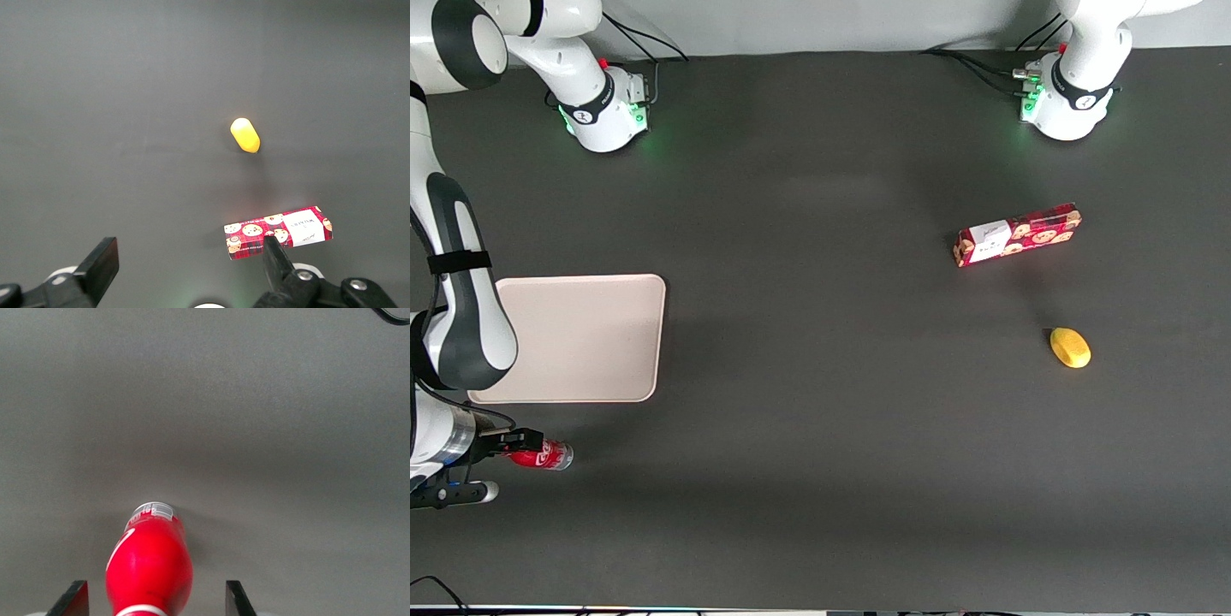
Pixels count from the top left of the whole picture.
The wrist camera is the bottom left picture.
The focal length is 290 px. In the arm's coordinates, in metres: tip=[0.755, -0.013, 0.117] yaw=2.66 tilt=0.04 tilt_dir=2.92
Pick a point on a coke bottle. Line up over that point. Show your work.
Coke bottle: pixel (147, 570)
Going straight down, the gripper lands at: (152, 590)
Error right in the image ≈ -0.002 m
Error up in the image ≈ 0.017 m
Image right, in the arm's axes = (cos(yaw), sin(yaw)) = (cos(2.66), sin(2.66)) = (-0.886, 0.463)
Image up, in the arm's axes = (-sin(yaw), cos(yaw)) = (-0.463, -0.886)
Move = error right × image right + error up × image up = -0.002 × (-0.886, 0.463) + 0.017 × (-0.463, -0.886) = (-0.006, -0.016) m
Goal = tip + move = (0.755, -0.013) + (-0.006, -0.016) = (0.749, -0.029) m
Length of the move = √((-0.006)² + (-0.016)²) = 0.017 m
Already lined up (within 0.02 m)? 0.017 < 0.02, so yes
